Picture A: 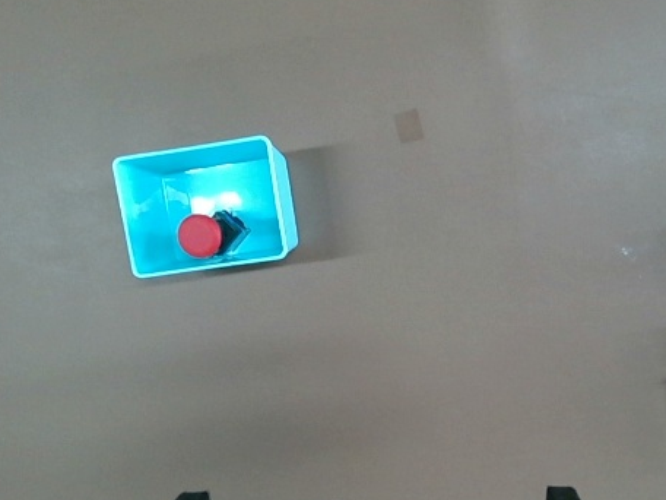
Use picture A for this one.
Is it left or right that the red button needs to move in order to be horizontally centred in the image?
Right.
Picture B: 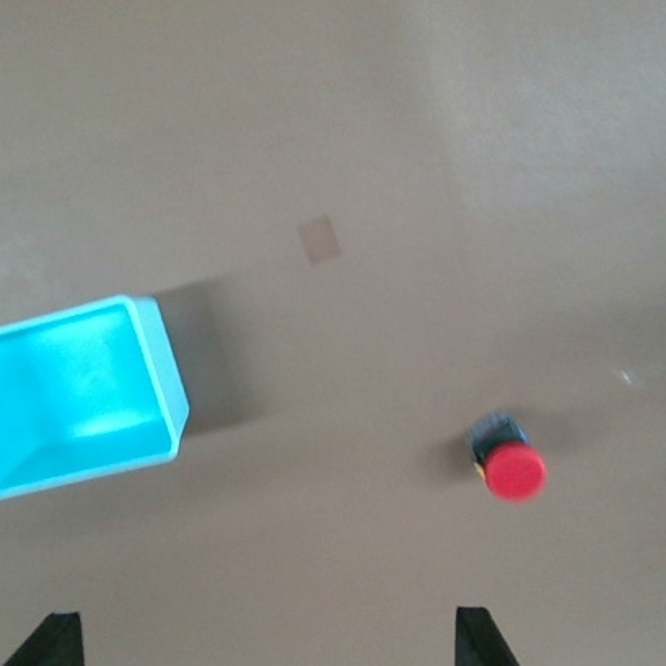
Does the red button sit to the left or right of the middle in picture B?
Right.
